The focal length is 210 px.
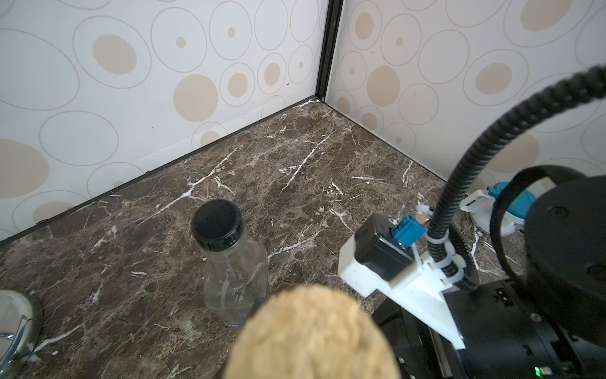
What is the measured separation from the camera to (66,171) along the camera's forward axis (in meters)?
0.399

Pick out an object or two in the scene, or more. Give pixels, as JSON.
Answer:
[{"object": "clear bottle", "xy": [229, 262]}]

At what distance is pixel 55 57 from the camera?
1.033ft

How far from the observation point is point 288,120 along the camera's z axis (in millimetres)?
639

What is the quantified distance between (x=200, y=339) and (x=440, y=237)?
0.458 ft

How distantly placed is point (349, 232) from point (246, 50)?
0.467m

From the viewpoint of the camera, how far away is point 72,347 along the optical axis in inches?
11.42

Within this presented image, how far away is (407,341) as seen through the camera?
0.075 meters

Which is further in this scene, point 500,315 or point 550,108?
point 500,315

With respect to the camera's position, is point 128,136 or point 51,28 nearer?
point 51,28

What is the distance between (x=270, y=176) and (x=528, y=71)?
1.811 ft

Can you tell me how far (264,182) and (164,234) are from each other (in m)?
0.218

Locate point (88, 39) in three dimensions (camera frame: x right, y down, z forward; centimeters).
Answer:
(-32.9, -21.6, 32.7)

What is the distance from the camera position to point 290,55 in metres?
0.610

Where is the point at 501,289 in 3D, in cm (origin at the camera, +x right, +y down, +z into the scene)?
(14.6, 6.8, 15.4)

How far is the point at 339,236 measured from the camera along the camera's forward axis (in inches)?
16.79

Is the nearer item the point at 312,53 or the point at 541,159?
the point at 541,159

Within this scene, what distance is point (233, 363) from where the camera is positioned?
7.9 cm
